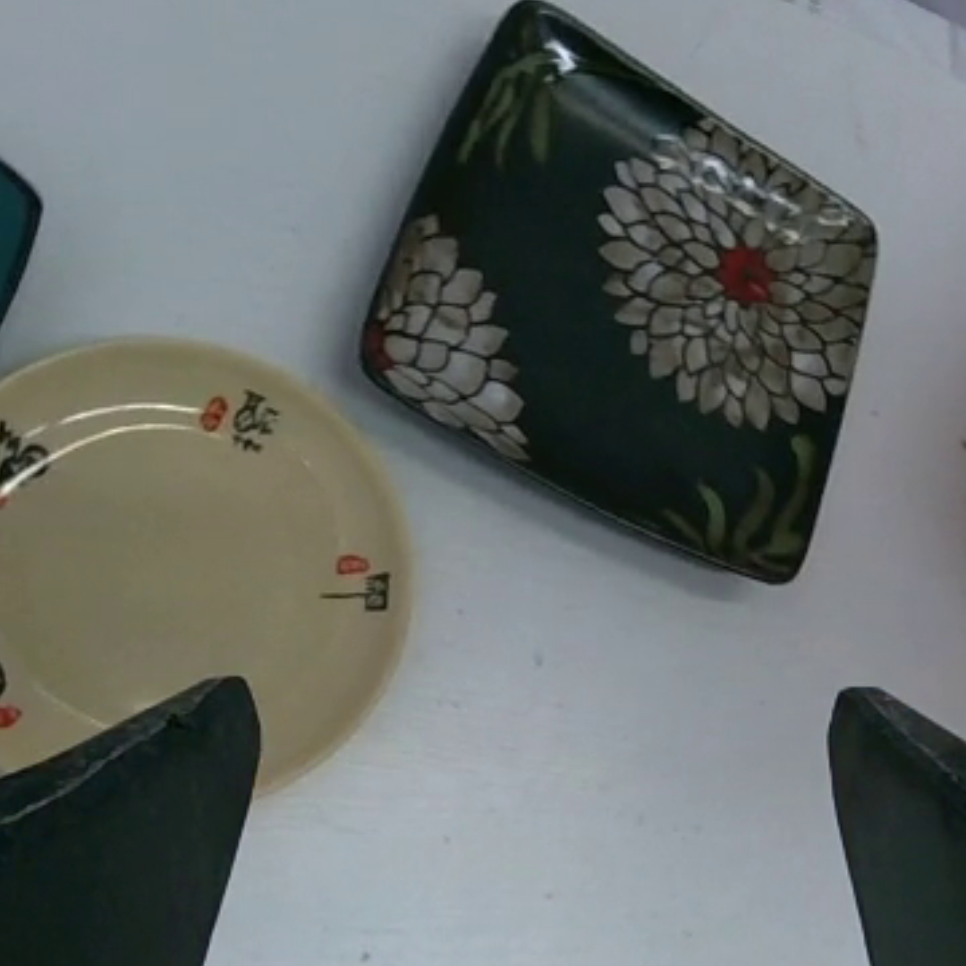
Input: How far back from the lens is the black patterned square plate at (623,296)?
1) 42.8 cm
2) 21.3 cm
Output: 1
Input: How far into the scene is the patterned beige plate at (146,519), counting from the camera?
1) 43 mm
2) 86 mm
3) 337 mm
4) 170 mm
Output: 3
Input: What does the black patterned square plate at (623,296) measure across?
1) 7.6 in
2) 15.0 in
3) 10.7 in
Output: 1
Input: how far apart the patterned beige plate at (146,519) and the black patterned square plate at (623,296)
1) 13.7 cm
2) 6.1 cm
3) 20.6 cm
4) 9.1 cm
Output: 3
